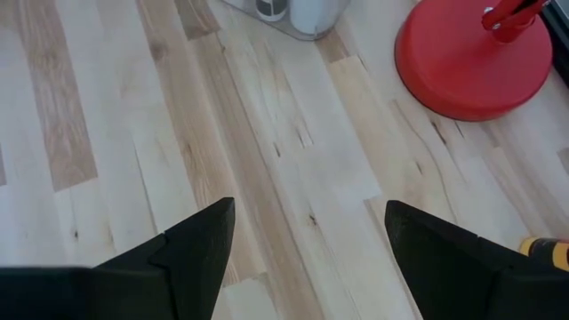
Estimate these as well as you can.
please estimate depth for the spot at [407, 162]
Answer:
11.4 inches
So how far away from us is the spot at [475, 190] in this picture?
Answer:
11.1 inches
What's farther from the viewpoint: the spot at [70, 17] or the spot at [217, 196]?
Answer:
the spot at [70, 17]
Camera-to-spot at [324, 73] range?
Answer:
12.3 inches
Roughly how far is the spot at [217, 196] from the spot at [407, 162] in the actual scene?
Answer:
7.6 inches
